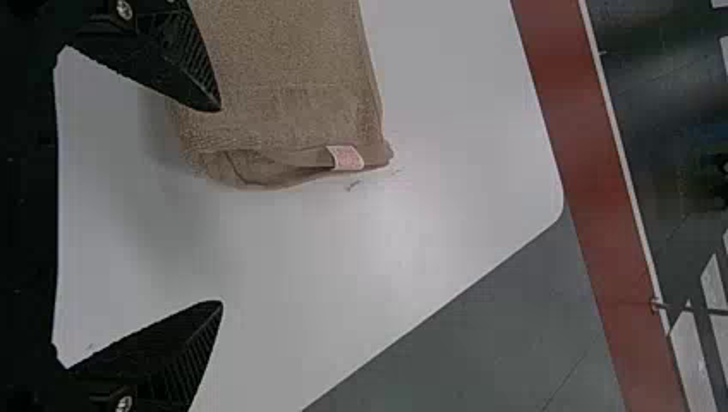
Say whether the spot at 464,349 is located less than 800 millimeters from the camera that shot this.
no

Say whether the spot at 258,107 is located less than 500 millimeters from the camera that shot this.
yes

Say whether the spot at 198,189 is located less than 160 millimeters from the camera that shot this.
no

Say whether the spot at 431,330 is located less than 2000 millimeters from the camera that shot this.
yes

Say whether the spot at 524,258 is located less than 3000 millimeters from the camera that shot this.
yes

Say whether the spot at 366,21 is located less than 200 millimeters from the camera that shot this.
no

